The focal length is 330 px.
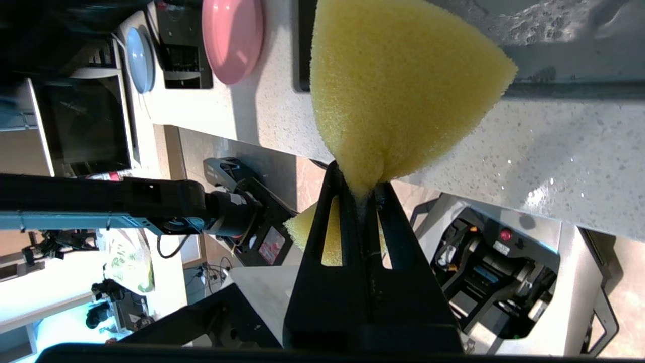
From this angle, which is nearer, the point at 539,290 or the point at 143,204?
the point at 143,204

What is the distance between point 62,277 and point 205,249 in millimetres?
1229

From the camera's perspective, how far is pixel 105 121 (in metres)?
1.22

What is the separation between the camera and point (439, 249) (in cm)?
105.9

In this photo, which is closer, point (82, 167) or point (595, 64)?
point (595, 64)

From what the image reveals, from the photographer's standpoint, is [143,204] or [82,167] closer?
[143,204]

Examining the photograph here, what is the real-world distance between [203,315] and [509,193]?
0.982 ft

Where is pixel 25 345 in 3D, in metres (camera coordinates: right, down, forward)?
(-3.596, 1.970, 3.928)

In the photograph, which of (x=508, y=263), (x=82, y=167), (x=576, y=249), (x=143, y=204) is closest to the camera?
(x=143, y=204)

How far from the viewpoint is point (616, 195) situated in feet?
0.80

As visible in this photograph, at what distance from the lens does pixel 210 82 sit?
2.339 feet

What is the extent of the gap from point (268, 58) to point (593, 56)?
1.375ft

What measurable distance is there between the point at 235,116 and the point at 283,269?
15.09 inches

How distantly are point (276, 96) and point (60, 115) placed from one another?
3.370 feet

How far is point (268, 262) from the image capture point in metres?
0.62

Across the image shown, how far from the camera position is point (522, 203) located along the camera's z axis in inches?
11.48

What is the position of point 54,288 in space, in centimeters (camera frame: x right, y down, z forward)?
(-237.5, 93.6, 285.8)

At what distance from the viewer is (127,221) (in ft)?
1.55

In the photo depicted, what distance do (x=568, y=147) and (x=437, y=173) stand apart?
0.12 metres

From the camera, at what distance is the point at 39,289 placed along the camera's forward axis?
279.4 cm

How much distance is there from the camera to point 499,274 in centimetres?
93.4

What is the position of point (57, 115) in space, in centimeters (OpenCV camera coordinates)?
(-91.6, -23.0, 111.7)

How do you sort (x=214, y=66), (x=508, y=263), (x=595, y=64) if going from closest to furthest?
(x=595, y=64), (x=214, y=66), (x=508, y=263)
